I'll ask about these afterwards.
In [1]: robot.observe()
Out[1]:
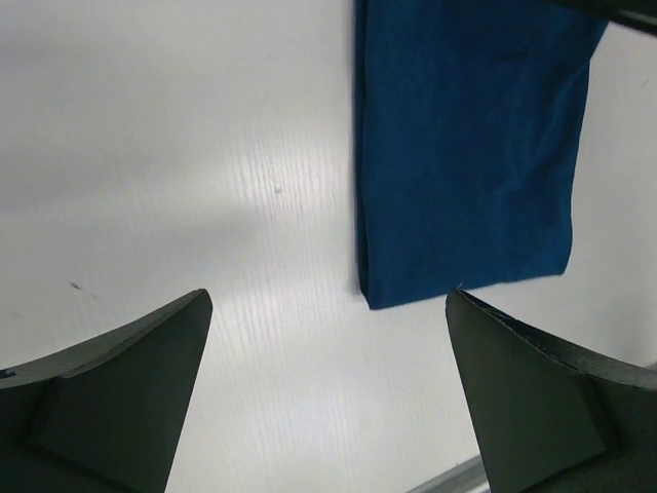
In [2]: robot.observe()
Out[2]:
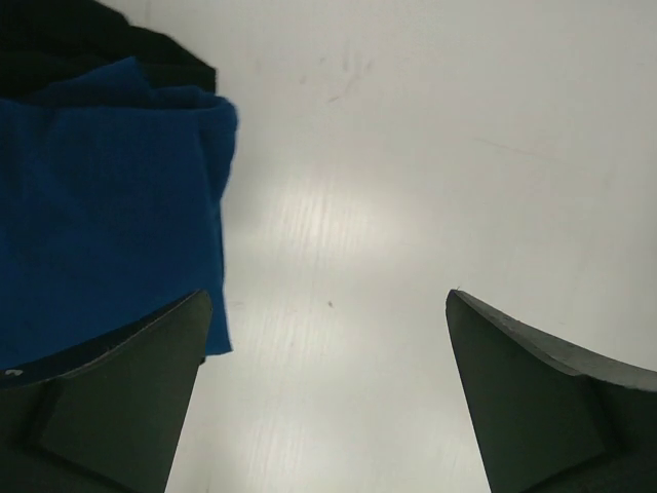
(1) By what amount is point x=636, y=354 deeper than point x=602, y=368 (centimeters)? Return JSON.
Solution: {"result_cm": 45.1}
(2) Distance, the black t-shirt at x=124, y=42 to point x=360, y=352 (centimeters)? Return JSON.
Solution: {"result_cm": 31.2}
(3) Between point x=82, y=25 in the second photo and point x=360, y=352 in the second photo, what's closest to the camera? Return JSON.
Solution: {"result": "point x=82, y=25 in the second photo"}
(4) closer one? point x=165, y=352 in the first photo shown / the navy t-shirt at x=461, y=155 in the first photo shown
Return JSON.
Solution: {"result": "point x=165, y=352 in the first photo shown"}
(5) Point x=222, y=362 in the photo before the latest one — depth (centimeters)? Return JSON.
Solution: {"result_cm": 27.8}
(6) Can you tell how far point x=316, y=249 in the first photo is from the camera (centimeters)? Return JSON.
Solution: {"result_cm": 28.9}
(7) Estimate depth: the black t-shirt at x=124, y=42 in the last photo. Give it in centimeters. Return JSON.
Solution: {"result_cm": 25.8}
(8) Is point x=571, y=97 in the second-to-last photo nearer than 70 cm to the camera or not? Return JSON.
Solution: {"result": true}
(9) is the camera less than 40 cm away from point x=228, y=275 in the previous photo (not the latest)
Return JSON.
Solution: {"result": true}
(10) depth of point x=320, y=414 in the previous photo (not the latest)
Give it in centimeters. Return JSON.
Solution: {"result_cm": 32.0}
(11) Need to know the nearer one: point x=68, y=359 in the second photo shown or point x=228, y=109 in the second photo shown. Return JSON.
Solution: {"result": "point x=68, y=359 in the second photo shown"}
